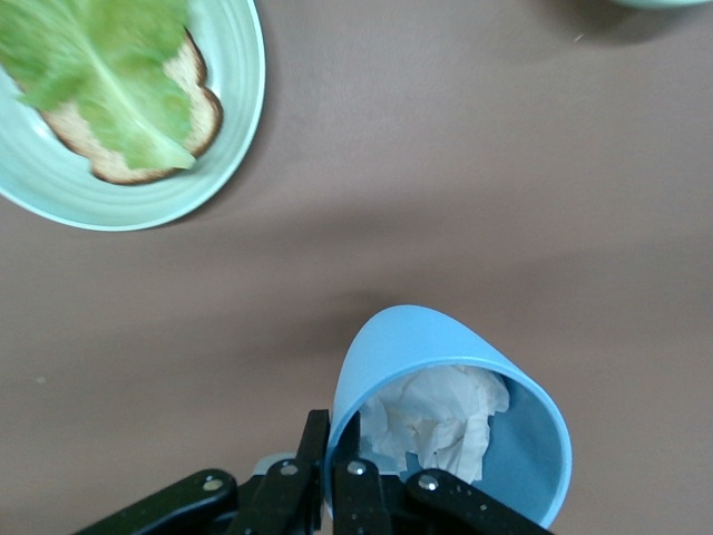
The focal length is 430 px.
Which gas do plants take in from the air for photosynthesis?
Carbon dioxide

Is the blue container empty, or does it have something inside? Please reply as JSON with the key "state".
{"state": "has something inside"}

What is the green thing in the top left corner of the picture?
It is a leaf of lettuce.

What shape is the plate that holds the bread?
The plate is round.

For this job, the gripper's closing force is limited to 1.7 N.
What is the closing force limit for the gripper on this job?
The closing force is limited to 1.7 N.

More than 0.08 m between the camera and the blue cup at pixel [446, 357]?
Yes.

